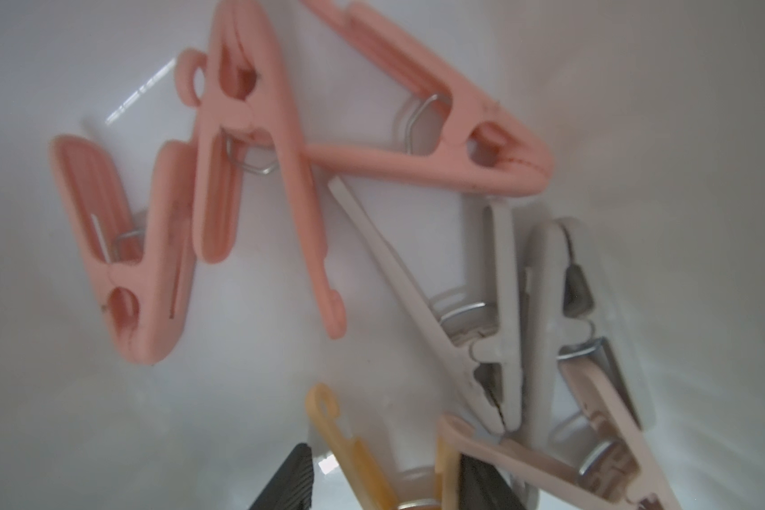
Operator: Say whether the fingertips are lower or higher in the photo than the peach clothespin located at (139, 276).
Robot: lower
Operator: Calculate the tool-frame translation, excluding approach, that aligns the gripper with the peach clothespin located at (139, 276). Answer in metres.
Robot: left: 0.066 m, up: 0.054 m
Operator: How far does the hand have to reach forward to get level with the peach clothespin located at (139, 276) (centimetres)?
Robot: 0.9 cm
